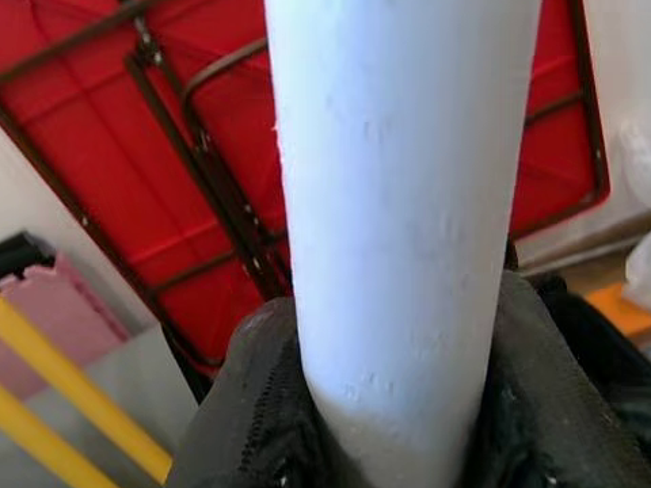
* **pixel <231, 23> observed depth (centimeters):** 76.9
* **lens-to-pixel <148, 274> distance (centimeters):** 93.6
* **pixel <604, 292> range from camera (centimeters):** 99.9
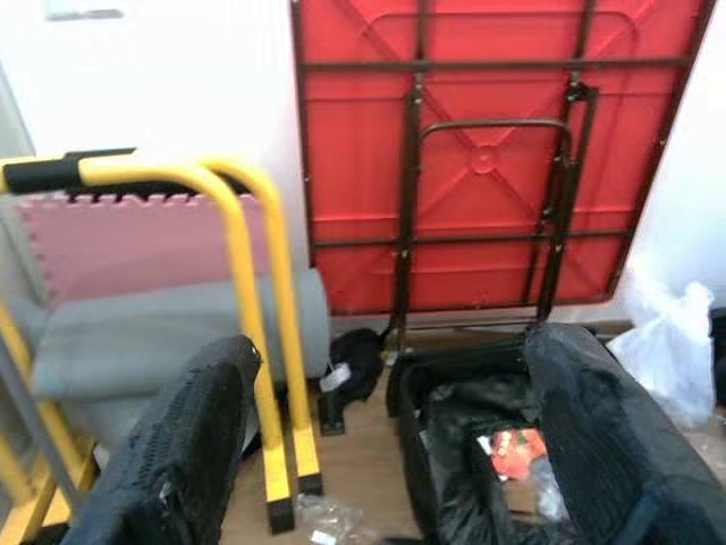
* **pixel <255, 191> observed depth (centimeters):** 77.1
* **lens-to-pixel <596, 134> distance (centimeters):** 103.6
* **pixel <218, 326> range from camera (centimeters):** 90.7
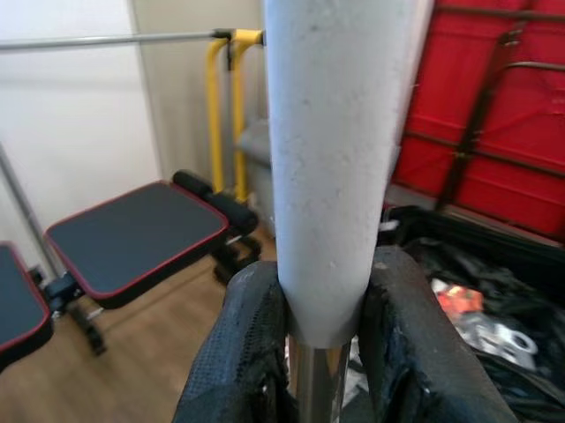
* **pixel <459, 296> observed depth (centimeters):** 95.5
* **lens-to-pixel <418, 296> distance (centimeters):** 7.5
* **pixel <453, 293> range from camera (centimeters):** 96.6
